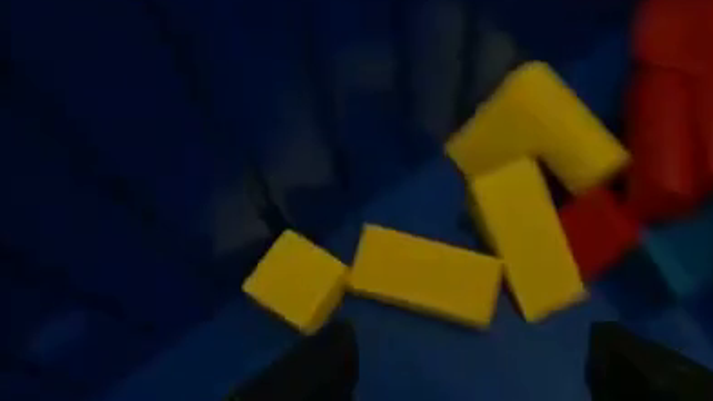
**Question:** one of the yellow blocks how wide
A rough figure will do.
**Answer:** I'd estimate 3 cm.

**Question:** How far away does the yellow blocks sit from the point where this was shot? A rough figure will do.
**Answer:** Roughly 27 cm from the viewpoint.

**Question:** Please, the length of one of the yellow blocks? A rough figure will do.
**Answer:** About 6 cm.

